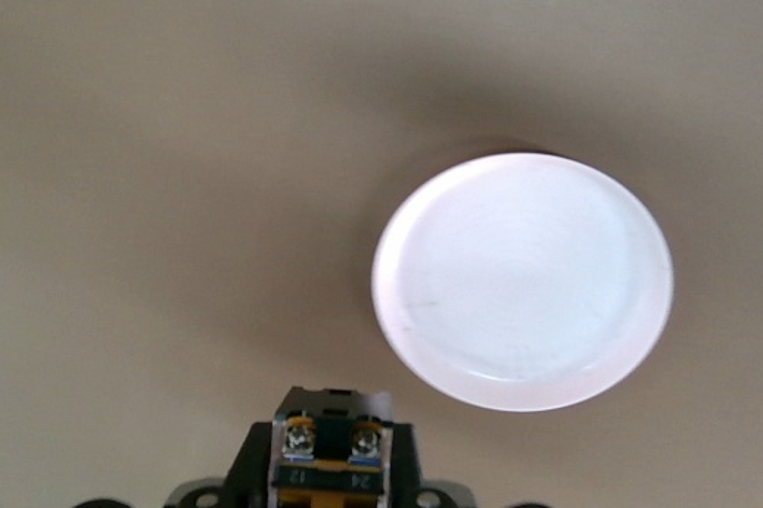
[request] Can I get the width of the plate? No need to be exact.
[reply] about 189 mm
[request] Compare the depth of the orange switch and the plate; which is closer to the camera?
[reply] the orange switch
